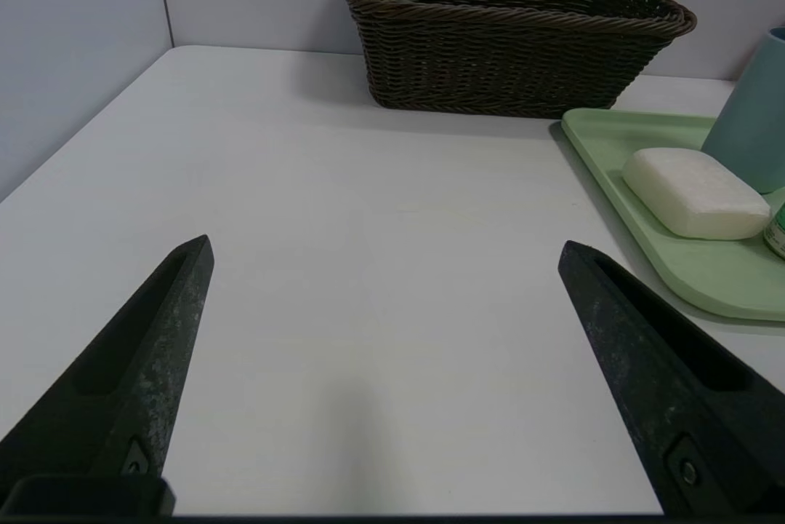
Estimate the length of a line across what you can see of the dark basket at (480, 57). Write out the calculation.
Physical size ≈ 24.7 cm
Edges: (365, 58), (651, 58)
Apparent size = 651 − 365 = 286 px
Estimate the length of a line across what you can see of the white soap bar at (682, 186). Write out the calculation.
Physical size ≈ 9.1 cm
Edges: (638, 151), (747, 237)
Apparent size = √((747 − 638)² + (237 − 151)²) = 139 px
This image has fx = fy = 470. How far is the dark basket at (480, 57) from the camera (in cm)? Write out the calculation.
Depth = focal length × physical size ÷ apparent size = 470 × 24.7 ÷ 286 = 40.6 cm
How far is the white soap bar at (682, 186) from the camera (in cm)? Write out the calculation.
Depth = focal length × physical size ÷ apparent size = 470 × 9.1 ÷ 139 = 30.8 cm
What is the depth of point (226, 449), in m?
0.190
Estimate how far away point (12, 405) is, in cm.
20.1
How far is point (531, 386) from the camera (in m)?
0.219
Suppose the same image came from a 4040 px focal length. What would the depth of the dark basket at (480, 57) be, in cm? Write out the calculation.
Depth = focal length × physical size ÷ apparent size = 4040 × 24.7 ÷ 286 = 348.9 cm
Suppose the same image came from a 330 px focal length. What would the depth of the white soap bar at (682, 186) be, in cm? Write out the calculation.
Depth = focal length × physical size ÷ apparent size = 330 × 9.1 ÷ 139 = 21.6 cm
